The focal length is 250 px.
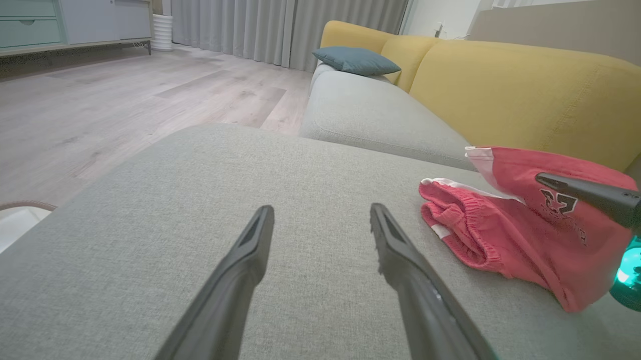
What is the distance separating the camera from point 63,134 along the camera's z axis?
3.175 feet

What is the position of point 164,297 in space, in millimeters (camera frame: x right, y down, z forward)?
(-119, 82, 183)

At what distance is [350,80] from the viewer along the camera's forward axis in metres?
1.246

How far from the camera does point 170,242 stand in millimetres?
220

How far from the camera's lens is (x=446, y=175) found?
17.64 inches

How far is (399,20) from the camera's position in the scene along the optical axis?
320.4cm

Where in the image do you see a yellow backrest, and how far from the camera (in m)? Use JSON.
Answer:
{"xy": [501, 80], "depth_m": 0.789}

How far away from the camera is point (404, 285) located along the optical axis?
74 mm

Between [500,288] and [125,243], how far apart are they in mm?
362

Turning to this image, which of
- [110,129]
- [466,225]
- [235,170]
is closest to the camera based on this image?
[466,225]

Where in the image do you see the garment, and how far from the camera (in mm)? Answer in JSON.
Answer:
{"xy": [481, 235], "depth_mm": 245}

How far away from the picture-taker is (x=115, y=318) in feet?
0.543

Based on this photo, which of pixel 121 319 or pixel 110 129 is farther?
pixel 110 129

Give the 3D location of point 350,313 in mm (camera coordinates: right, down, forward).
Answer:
(25, 101, 199)

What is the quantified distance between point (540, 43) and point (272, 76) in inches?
93.98

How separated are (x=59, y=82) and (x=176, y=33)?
2472 mm

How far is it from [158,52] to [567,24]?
3.383 metres

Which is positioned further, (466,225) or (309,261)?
(466,225)

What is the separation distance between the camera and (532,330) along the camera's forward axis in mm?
214
